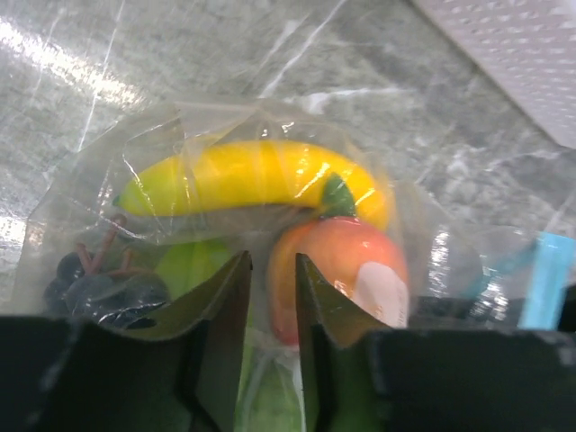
Prompt: Dragging the grapes at pixel (x=94, y=286) to the right in the image: away from the centre or toward the centre?
Response: toward the centre

Prompt: Scanning the photo bottom row first and moving up, which gets encountered earlier, the banana at pixel (x=252, y=173) or the grapes at pixel (x=94, y=286)?
Response: the grapes

Prompt: Sliding a ruler held flat across the picture from its bottom edge upward, which of the banana at pixel (x=252, y=173) or the grapes at pixel (x=94, y=286) does the ruler reach first?
Response: the grapes

Prompt: In image coordinates where x increases rightward, what sign, positive or negative, does the horizontal displacement from the banana at pixel (x=252, y=173) to the grapes at pixel (x=94, y=286) have?
Response: negative

